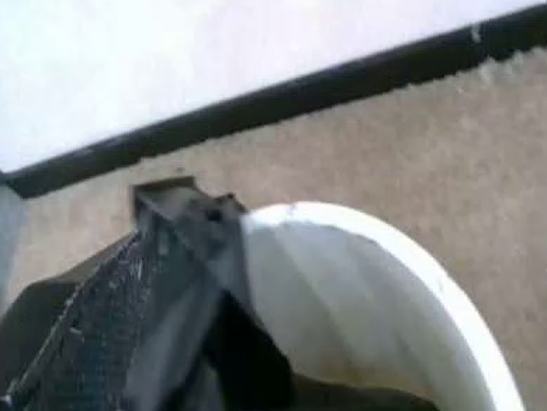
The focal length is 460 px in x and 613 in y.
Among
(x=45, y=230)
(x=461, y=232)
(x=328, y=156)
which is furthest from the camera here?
(x=45, y=230)

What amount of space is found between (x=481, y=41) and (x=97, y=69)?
1.650ft

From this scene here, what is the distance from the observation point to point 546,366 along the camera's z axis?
1.371 ft

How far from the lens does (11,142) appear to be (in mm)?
756

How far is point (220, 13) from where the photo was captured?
0.56 meters

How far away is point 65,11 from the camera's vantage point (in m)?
0.57

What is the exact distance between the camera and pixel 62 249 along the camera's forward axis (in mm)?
749

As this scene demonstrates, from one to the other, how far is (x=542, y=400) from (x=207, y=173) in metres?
0.49

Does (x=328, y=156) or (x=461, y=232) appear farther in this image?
(x=328, y=156)

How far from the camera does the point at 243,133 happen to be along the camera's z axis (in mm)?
704

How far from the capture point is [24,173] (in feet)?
2.62

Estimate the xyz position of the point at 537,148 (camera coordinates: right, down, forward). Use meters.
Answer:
(0.308, -0.050, 0.517)

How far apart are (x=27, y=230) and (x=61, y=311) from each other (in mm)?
826

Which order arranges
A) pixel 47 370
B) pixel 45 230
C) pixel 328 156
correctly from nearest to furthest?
1. pixel 47 370
2. pixel 328 156
3. pixel 45 230

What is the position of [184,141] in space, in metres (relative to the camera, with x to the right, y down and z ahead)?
(-0.137, -0.074, 0.726)

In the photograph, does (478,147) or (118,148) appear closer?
(478,147)

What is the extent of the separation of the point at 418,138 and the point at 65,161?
22.19 inches

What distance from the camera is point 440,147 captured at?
1.869 ft

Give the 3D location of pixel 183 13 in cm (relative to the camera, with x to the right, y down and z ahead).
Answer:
(-10.7, -17.3, 56.6)

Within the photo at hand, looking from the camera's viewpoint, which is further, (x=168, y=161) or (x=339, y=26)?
(x=168, y=161)

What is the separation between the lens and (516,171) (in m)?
0.52

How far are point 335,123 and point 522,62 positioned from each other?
0.806 ft

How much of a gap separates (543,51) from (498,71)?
55 millimetres
